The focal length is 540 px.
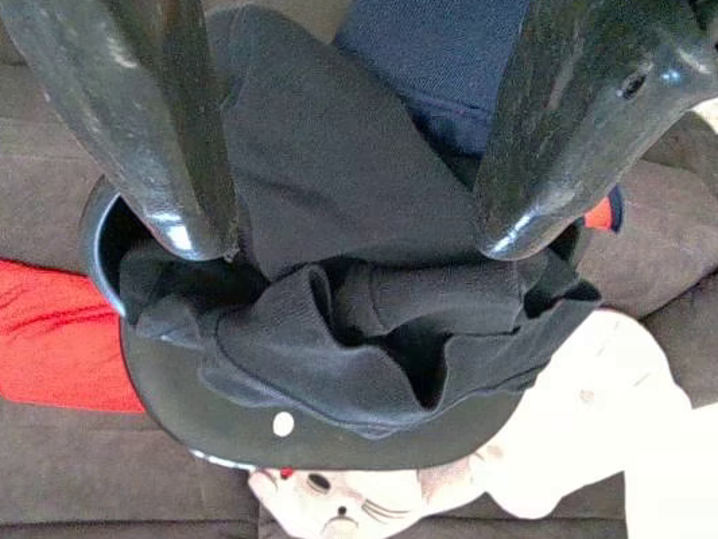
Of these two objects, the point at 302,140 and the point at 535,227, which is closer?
the point at 535,227

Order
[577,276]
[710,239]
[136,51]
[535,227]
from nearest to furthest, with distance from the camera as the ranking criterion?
[136,51], [535,227], [577,276], [710,239]

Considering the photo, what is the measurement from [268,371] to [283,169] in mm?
105

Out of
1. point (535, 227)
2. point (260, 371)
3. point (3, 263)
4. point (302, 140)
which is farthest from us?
point (3, 263)

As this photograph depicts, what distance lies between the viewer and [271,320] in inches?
8.65

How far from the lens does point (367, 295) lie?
0.203 metres

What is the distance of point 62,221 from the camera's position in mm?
662

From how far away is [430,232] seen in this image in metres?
0.185

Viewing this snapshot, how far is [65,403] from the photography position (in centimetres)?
88.5

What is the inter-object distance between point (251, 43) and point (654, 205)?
2.768 ft

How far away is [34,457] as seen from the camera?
0.917m

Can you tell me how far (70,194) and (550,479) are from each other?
0.876m

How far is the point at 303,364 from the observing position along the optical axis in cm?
23.2

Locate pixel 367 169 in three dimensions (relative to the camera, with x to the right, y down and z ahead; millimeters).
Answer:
(2, -32, 174)

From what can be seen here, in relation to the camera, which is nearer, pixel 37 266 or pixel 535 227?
pixel 535 227

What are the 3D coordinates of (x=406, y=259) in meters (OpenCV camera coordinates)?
(0.017, -0.004, 0.196)

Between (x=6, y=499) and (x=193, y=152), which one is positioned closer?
(x=193, y=152)

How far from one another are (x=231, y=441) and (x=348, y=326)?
334 mm

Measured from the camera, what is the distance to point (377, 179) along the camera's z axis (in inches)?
6.92

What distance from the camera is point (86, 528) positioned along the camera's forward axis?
37.16 inches

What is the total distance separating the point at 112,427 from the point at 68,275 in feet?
1.233

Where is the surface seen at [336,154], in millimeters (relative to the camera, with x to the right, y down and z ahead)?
(-7, -37, 173)

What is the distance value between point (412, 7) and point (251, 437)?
423mm
